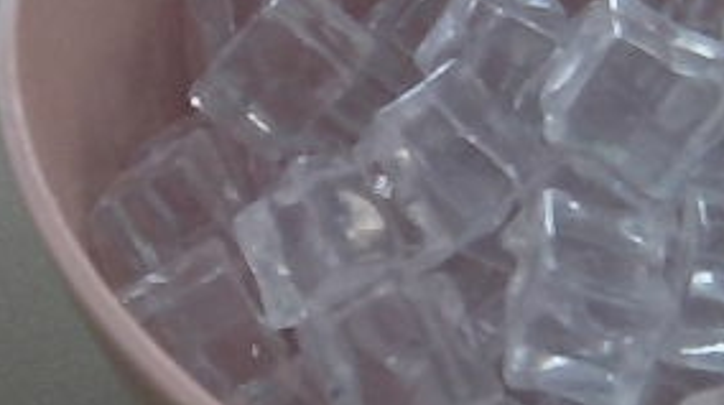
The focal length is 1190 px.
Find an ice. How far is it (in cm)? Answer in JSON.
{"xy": [641, 92], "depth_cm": 19.3}
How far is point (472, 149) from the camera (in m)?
0.188
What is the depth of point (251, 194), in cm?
19.8
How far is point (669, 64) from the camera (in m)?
0.194
